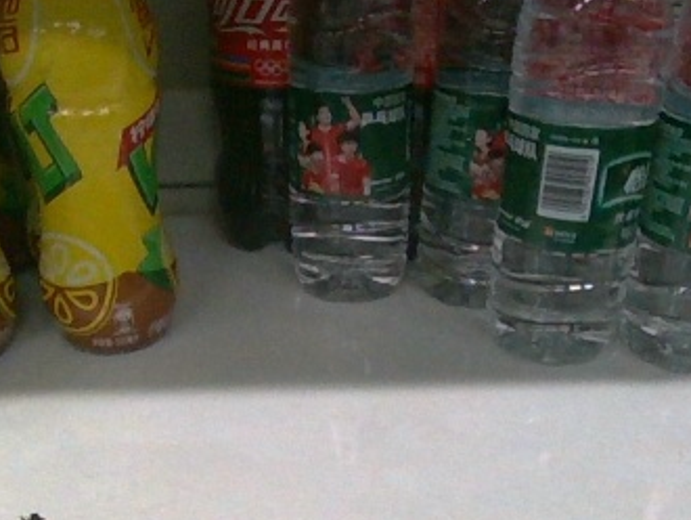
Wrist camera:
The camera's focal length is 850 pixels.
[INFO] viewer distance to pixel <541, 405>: 380 millimeters
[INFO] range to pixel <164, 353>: 414 millimeters
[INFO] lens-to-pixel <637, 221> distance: 390 millimeters
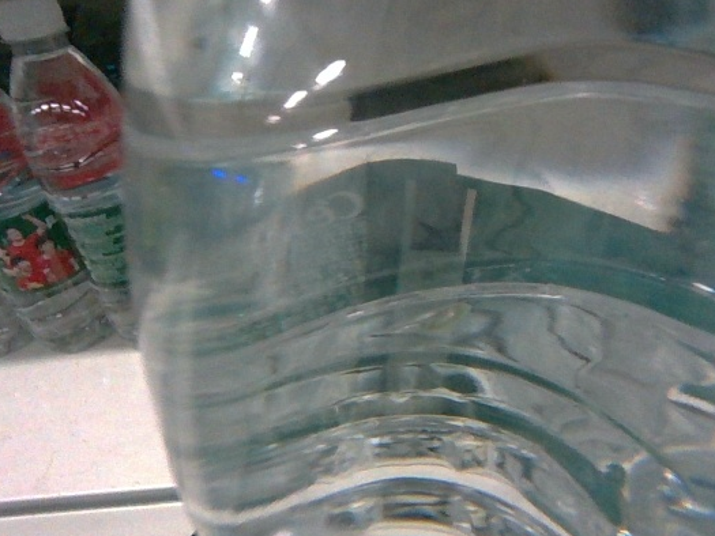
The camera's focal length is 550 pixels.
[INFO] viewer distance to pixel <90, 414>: 349 millimeters
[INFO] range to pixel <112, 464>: 318 millimeters
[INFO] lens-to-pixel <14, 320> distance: 391 millimeters
